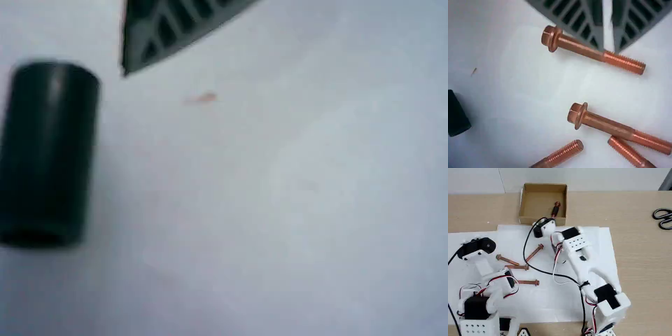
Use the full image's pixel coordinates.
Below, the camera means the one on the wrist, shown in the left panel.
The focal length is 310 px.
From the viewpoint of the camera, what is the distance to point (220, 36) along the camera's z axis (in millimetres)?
153

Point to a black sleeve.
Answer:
(45, 154)

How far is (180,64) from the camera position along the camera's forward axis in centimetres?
15.6
